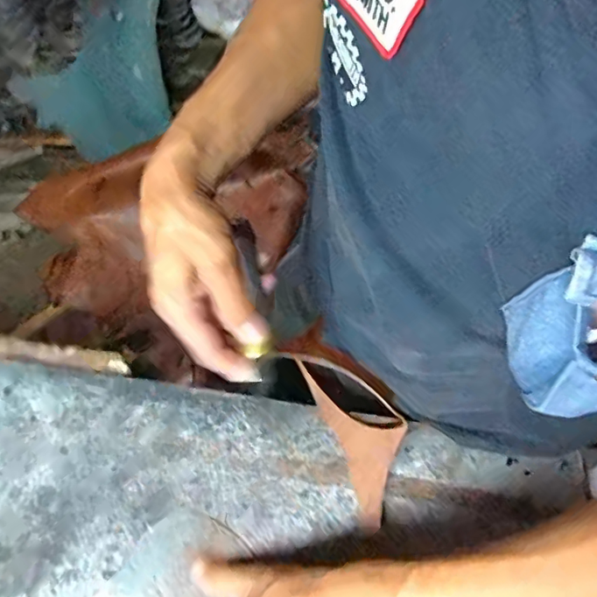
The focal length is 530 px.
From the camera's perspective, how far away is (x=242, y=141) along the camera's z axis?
0.377 m

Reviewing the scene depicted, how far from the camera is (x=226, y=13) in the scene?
1449 mm

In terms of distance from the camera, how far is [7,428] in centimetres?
45.6

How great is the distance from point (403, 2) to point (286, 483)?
350mm

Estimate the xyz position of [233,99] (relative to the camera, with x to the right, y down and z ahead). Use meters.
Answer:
(-0.045, -0.138, 0.364)

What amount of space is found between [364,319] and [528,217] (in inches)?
6.50

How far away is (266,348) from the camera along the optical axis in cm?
35.3

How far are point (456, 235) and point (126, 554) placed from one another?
34.6 cm

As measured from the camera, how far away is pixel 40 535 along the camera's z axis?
1.376ft

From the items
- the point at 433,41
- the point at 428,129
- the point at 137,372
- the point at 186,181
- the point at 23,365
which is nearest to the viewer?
the point at 433,41

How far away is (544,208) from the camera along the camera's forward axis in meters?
0.204

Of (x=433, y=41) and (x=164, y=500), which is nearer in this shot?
(x=433, y=41)

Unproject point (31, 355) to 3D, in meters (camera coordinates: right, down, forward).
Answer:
(-0.247, 0.053, 0.487)

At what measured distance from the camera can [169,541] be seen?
1.352ft

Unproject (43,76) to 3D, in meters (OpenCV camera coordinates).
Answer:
(-0.735, -0.639, 1.516)

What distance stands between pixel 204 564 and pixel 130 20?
4.384 ft

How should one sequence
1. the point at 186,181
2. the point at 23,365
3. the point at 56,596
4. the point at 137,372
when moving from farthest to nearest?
the point at 137,372 → the point at 23,365 → the point at 56,596 → the point at 186,181

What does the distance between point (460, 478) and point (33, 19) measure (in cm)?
150.3

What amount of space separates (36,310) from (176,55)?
2.649 feet

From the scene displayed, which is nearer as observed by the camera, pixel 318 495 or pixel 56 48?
pixel 318 495

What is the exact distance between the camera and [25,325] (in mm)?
1465

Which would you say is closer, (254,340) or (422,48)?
(422,48)

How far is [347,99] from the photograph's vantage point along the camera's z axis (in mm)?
281
